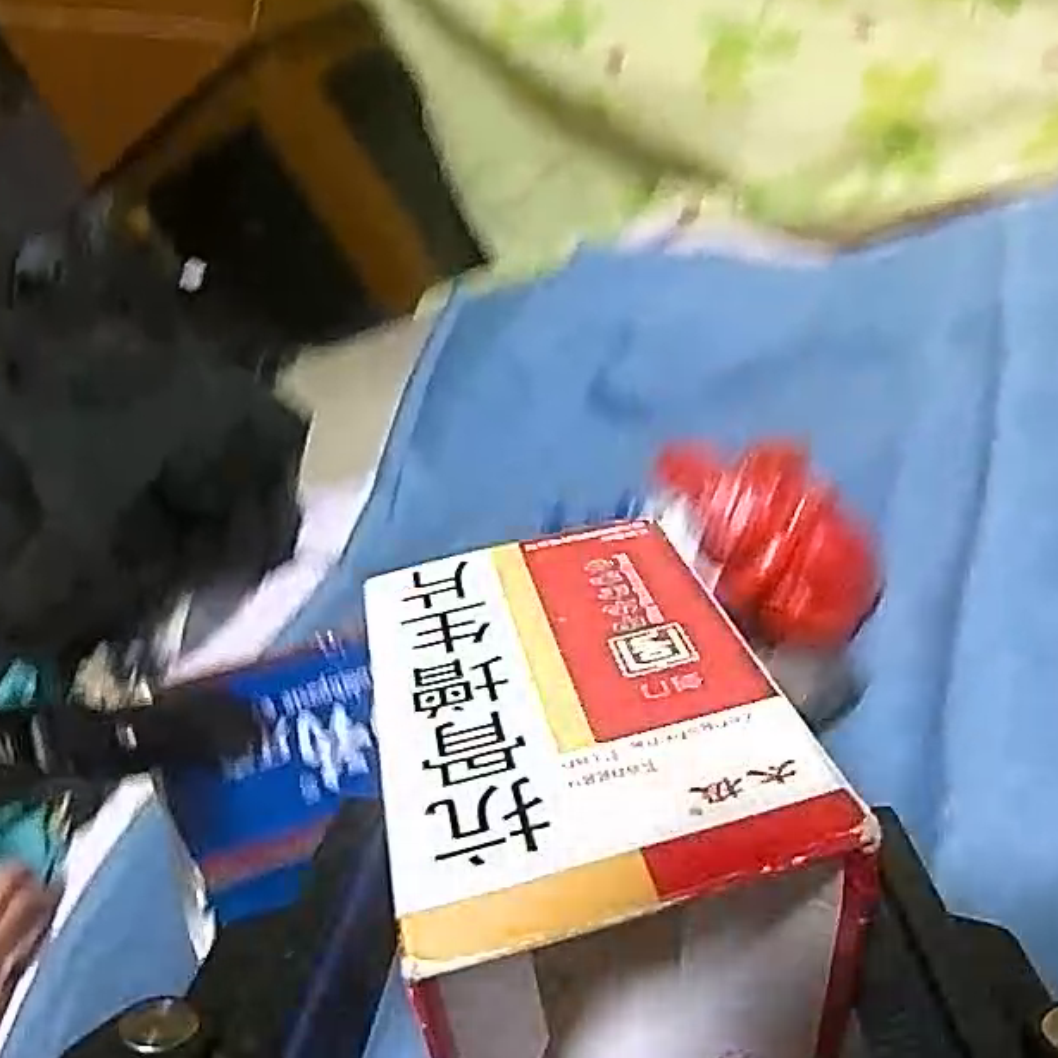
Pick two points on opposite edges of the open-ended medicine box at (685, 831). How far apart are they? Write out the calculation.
True size ≈ 4.5 cm
Opposite edges: (393, 895), (854, 795)
Apparent size = √((854 − 393)² + (895 − 795)²) = 472 px
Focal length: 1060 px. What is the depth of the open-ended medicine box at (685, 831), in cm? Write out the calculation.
Distance = focal length × true size ÷ apparent size = 1060 × 4.5 ÷ 472 = 10.1 cm
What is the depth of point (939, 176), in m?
0.822
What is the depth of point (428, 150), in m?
1.233
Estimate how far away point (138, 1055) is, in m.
0.071
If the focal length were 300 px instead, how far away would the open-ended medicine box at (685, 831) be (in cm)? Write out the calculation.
Distance = focal length × true size ÷ apparent size = 300 × 4.5 ÷ 472 = 2.9 cm
